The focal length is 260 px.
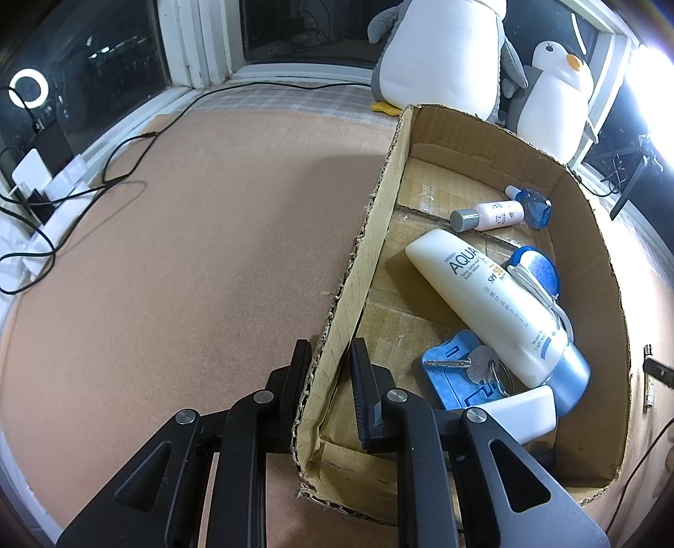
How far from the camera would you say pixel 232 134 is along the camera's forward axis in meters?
0.246

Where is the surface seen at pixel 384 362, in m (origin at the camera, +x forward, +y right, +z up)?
(0.126, 0.027, -0.042)

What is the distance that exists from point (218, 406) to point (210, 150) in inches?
9.66

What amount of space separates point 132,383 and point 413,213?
0.225 m

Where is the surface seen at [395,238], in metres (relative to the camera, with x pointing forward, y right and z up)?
(0.170, 0.043, 0.028)

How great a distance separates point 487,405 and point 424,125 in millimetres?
221

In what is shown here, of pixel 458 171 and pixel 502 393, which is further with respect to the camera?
pixel 458 171

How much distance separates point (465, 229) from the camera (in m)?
0.158

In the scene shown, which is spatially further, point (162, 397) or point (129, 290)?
point (129, 290)

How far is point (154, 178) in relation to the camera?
0.689 ft

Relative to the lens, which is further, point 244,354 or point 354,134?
point 354,134

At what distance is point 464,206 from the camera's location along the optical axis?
0.187 meters

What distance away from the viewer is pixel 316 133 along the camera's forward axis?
0.803 feet

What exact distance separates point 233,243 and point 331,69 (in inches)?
15.65

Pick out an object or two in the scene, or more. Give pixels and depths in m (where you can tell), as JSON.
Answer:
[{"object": "white lotion bottle", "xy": [485, 295], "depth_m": 0.121}, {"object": "cardboard box", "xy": [367, 236]}, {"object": "key", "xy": [481, 364], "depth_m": 0.115}, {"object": "small pink bottle", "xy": [489, 216], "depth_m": 0.156}]

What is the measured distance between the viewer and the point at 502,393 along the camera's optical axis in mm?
107

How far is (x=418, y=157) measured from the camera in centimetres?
21.9

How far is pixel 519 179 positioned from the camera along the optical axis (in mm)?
190
